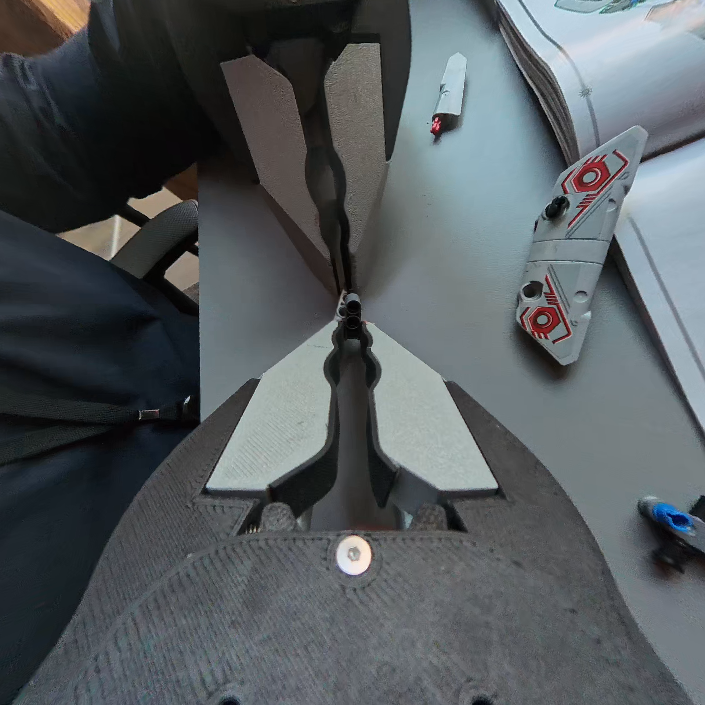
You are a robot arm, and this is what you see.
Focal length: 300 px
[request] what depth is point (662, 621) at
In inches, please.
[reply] 3.6 in
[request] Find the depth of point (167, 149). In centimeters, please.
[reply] 25.9 cm
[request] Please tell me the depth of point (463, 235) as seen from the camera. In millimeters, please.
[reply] 147 mm
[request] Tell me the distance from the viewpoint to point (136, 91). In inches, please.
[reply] 8.8 in
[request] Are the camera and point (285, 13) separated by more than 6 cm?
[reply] yes
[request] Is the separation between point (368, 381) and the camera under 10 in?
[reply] yes
